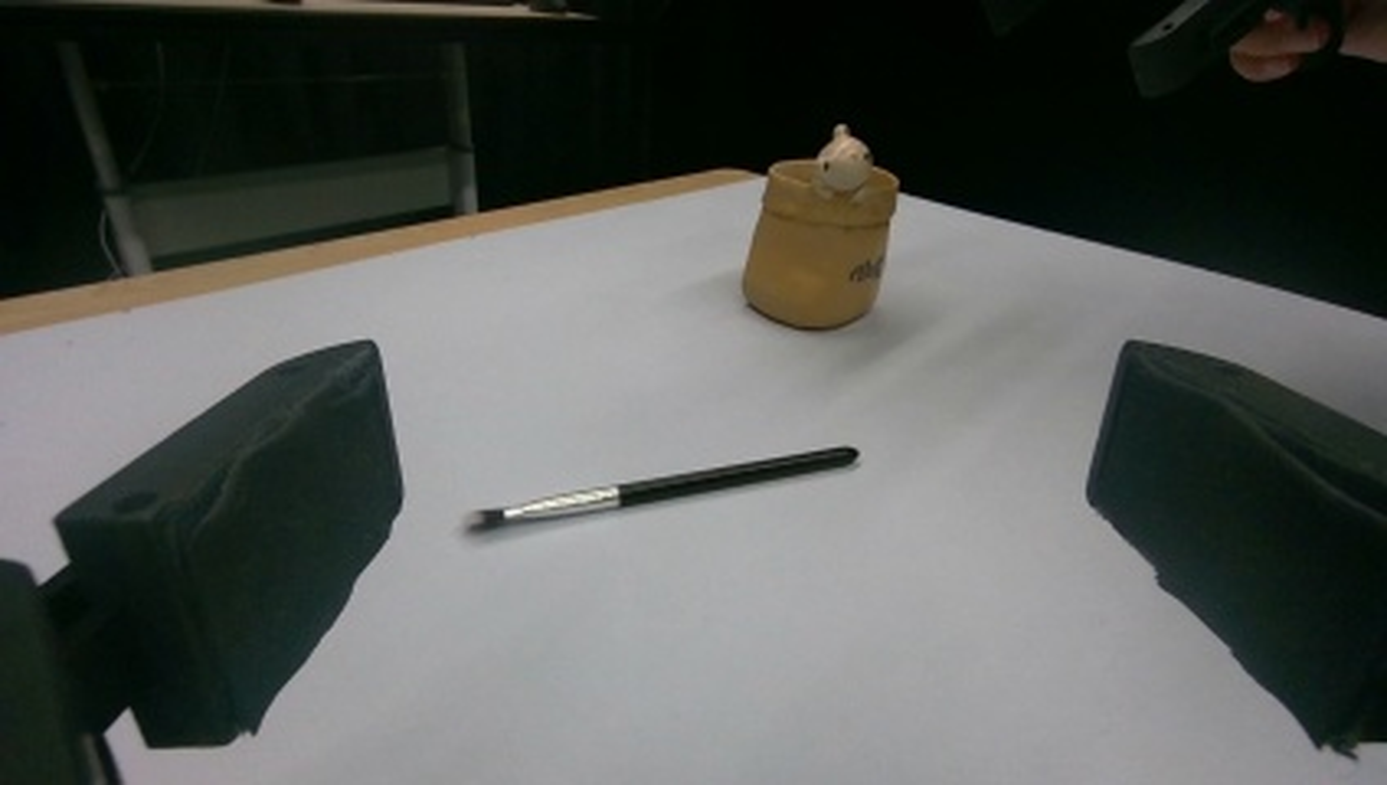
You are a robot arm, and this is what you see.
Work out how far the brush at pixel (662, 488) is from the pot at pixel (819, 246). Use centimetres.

18.0 centimetres

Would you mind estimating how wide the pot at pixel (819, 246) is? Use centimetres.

7.3 centimetres

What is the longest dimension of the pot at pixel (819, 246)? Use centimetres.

10.6 centimetres

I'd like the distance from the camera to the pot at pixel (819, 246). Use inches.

14.9 inches

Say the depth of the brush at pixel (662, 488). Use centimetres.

26.2 centimetres

